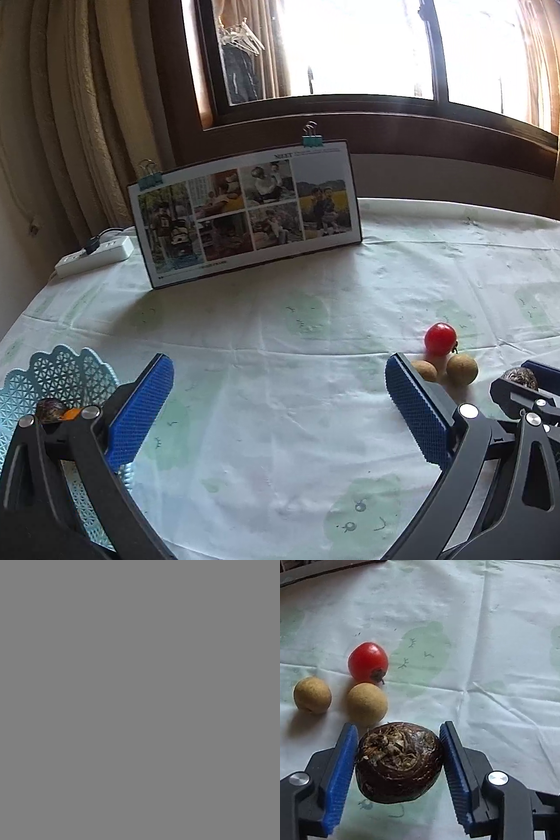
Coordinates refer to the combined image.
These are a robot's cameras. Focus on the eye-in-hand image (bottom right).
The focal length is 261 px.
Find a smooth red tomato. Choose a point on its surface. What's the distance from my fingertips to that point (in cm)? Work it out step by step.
Where the fingertips would meet: at (400, 734), depth ~ 12.9 cm
Smooth red tomato: at (367, 661), depth ~ 17.6 cm
Forward = object depth - fingertip depth = 17.6 - 12.9 = 4.7 cm
Right of the fingertips ~ -2.2 cm
Down from the fingertips ~ -3.8 cm
Straight-line distance = sqrt(forward**2 + right**2 + down**2) = sqrt(4.7**2 + (-2.2)**2 + (-3.8)**2) = 6.4 cm
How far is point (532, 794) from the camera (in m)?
0.070
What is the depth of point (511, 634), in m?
0.195
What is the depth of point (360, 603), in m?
0.261
